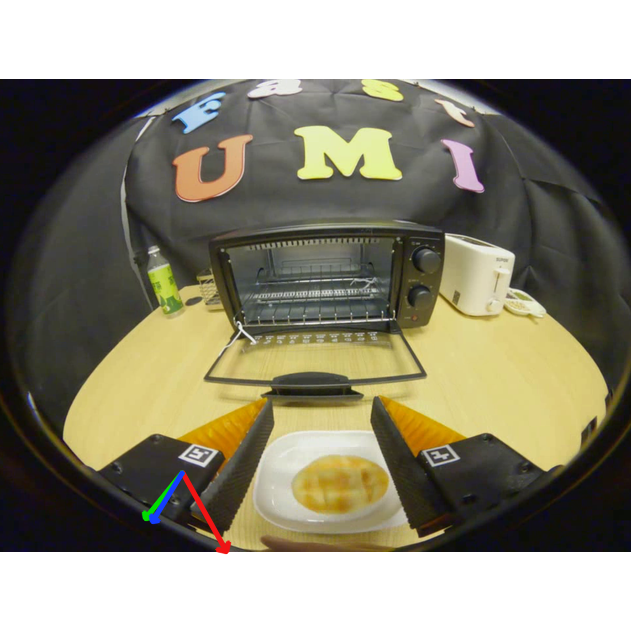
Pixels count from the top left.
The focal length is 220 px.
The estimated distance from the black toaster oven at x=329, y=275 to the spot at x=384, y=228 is 24.8 centimetres.
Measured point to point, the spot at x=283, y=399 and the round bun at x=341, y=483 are 12.3 centimetres apart.
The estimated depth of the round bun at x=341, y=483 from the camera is 11.5 centimetres.
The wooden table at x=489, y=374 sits 22.2 centimetres from the camera.
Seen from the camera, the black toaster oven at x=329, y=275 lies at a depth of 48.2 centimetres.
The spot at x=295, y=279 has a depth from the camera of 47.2 centimetres.
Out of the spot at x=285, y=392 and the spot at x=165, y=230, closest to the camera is the spot at x=285, y=392.
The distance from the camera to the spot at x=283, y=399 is 21.7 centimetres.
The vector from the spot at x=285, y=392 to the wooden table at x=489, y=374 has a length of 28.2 centimetres.
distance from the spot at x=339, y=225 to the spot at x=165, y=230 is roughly 70.5 centimetres
